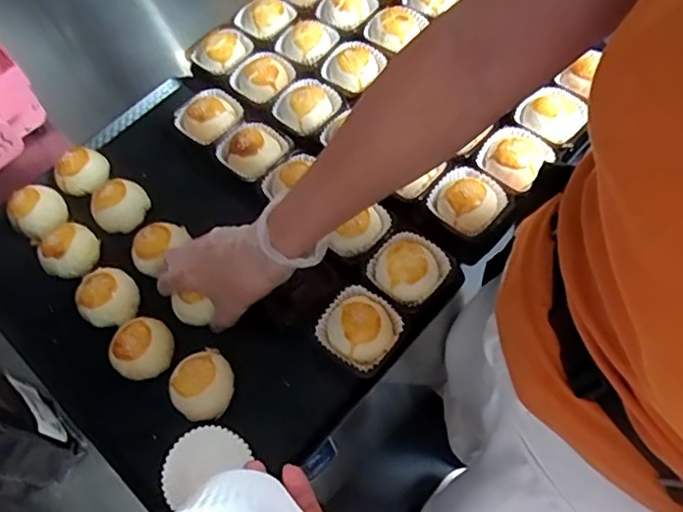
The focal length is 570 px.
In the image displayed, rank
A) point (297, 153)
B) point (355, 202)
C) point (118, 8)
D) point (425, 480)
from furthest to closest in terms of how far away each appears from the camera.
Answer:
point (425, 480) → point (118, 8) → point (297, 153) → point (355, 202)

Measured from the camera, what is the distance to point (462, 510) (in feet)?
2.059

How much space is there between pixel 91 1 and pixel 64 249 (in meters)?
0.545

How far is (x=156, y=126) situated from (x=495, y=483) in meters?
0.547

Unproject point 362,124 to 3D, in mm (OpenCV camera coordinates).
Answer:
(15, -93, 401)

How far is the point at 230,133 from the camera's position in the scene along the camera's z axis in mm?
644

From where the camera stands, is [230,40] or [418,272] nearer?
[418,272]

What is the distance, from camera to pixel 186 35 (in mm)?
933

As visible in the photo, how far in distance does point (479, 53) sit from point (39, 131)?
622 mm

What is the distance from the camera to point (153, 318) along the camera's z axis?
21.85 inches

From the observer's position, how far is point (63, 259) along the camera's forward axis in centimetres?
58.6

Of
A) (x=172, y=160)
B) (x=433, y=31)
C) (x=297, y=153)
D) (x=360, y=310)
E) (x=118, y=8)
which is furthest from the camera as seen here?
(x=118, y=8)

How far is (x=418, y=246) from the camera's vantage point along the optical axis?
54.5cm

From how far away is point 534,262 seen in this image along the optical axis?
1.291ft

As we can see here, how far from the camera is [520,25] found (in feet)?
1.041

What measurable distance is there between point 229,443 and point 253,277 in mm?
142

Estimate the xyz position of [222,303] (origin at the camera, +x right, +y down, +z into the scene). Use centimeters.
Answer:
(-10.6, 4.2, 50.6)

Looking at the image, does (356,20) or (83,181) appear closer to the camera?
(83,181)

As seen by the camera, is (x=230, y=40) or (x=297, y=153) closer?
(x=297, y=153)

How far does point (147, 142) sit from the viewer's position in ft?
2.241

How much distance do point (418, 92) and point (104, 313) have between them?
0.365 metres

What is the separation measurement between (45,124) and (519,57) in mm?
639

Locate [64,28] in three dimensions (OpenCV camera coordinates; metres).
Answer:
(-0.470, -0.385, 0.969)
